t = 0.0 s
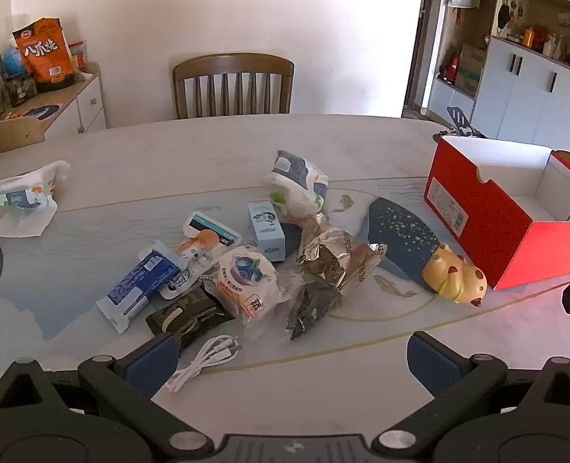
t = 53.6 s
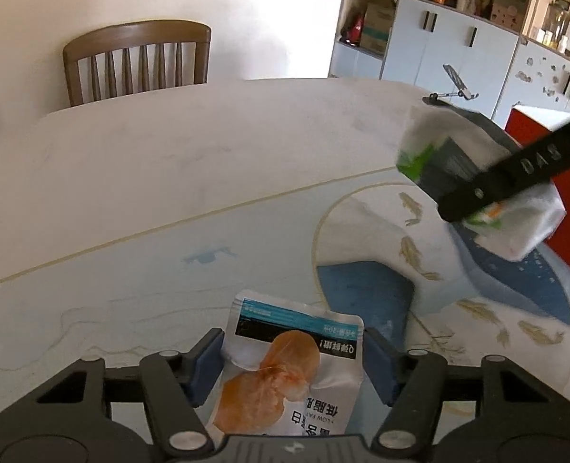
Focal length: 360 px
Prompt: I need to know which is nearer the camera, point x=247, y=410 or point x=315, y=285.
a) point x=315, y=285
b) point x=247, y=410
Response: b

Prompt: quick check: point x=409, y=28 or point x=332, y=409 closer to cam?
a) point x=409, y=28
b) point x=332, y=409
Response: b

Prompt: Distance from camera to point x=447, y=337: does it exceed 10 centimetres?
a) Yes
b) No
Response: a

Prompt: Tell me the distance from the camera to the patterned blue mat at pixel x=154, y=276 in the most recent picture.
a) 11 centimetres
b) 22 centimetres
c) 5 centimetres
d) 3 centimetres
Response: b

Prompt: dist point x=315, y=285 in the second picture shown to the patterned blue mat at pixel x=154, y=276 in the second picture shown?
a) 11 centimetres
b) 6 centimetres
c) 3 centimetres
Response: a

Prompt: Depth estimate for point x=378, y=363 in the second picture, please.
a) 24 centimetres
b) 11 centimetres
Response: b

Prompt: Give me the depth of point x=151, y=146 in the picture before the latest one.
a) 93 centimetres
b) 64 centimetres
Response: b

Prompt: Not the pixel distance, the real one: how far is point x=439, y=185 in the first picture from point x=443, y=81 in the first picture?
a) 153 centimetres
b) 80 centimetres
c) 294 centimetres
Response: c

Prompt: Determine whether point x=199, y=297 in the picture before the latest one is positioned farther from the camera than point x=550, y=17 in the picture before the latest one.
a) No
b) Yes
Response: a

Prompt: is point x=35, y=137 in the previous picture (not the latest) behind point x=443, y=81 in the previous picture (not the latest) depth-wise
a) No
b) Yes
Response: a

